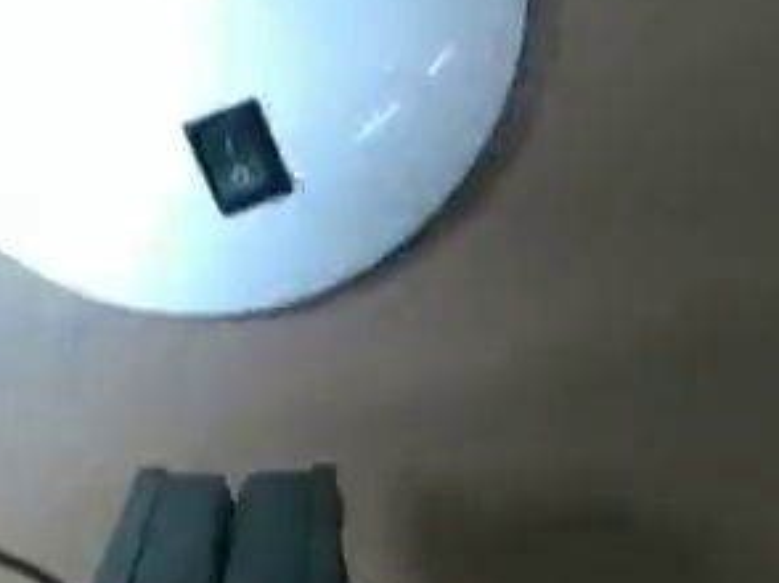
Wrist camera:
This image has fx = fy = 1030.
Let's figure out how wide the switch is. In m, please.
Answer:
0.015 m
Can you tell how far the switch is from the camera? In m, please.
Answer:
0.199 m
